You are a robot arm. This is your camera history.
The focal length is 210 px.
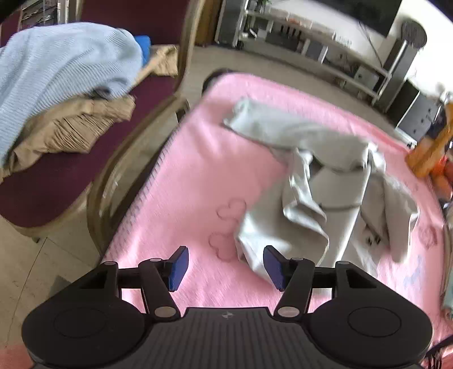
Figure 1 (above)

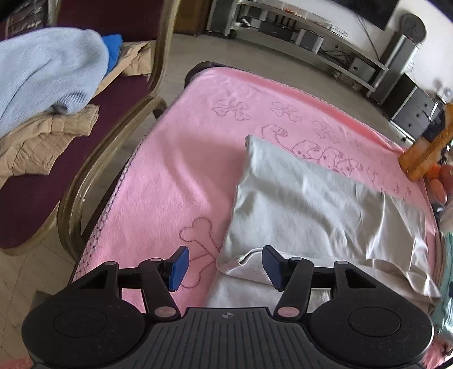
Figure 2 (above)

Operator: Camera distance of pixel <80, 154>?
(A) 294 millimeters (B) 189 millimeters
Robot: B
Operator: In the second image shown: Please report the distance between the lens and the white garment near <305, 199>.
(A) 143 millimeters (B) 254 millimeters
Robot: B
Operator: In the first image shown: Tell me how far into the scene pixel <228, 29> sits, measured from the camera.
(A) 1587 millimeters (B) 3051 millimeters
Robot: A
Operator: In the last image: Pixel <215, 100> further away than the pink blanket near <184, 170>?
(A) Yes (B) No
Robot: A
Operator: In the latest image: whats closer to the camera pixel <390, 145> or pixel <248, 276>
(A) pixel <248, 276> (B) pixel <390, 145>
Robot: A
